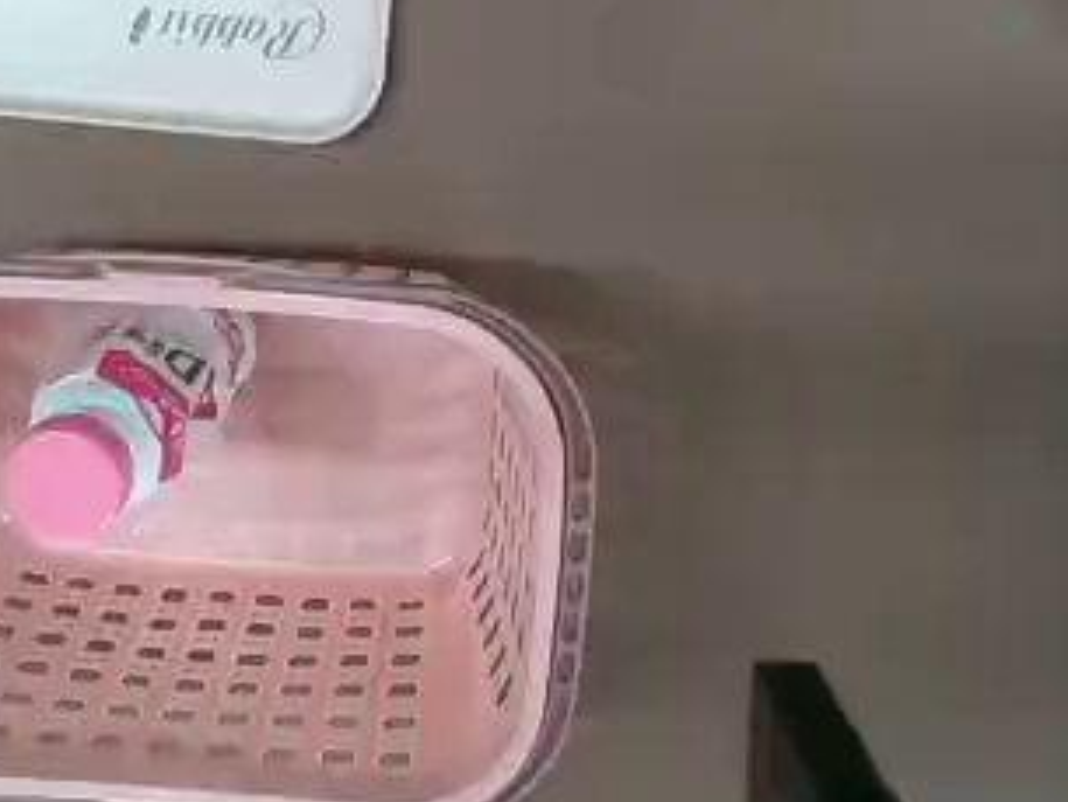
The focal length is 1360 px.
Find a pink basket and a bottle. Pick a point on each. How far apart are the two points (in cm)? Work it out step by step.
Pink basket: pixel (327, 632), depth ≈ 61.5 cm
Bottle: pixel (117, 429), depth ≈ 44.9 cm
Difference across the image ≈ 12.8 cm
Depth difference = 61.5 - 44.9 = 16.6 cm
Total distance = √(difference across the image² + depth difference²) = √(12.8² + 16.6²) = 21.0 cm
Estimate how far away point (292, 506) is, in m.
0.645
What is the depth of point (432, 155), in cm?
61.8
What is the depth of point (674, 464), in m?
0.638
